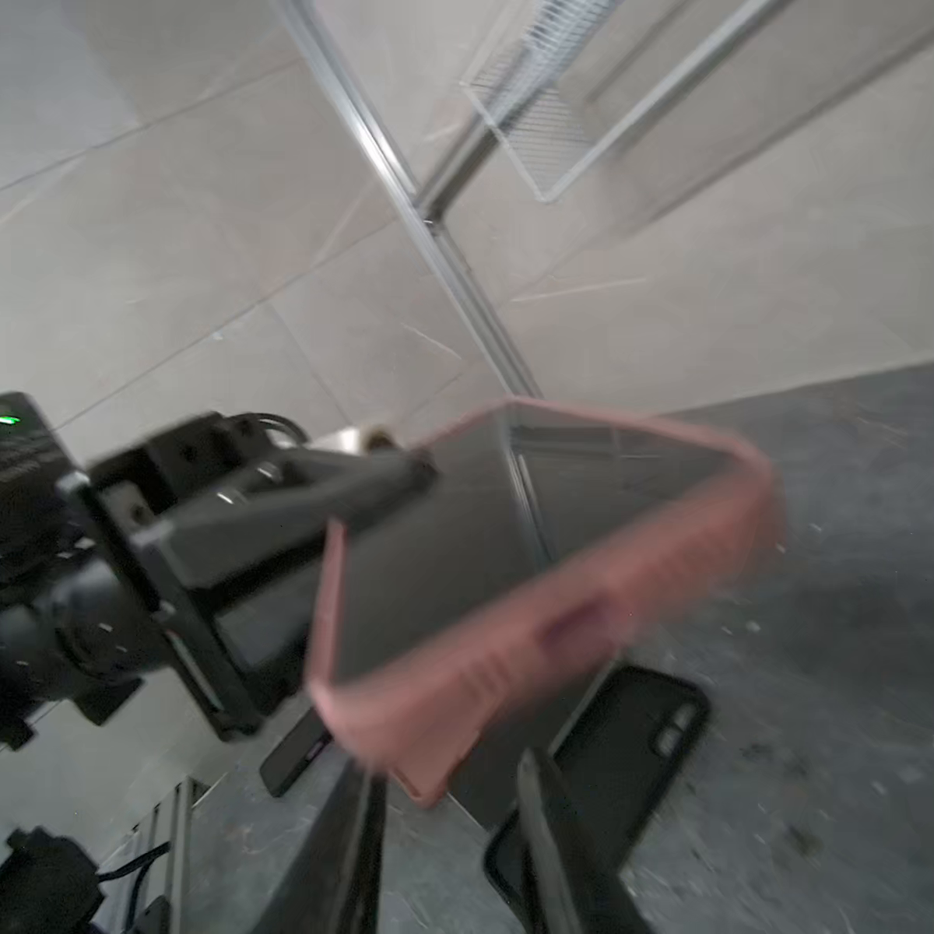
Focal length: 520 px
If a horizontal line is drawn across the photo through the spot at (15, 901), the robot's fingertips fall above it.
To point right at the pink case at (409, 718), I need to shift 0 cm left and 3 cm up.
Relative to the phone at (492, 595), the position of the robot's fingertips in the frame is lower.
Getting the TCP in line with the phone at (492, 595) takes 1 cm right and 4 cm up.
